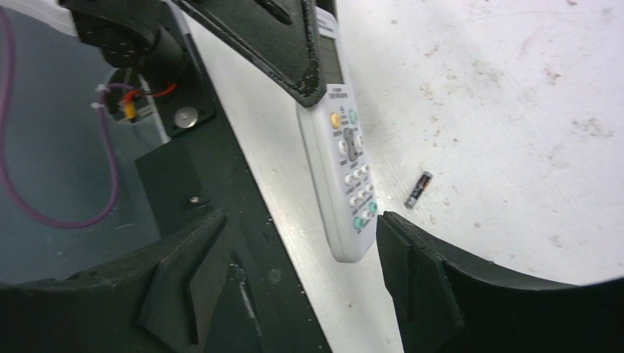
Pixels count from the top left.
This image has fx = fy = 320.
Prompt: If someone pokes the left side of the remote control from the camera's perspective, does it slide farther or closer with respect to the dark battery located at column 425, row 178?
Response: closer

Prompt: Would the left-right distance between the dark battery located at column 425, row 178 and the remote control start shrinking if the dark battery located at column 425, row 178 rolled toward the right of the picture?
Response: no

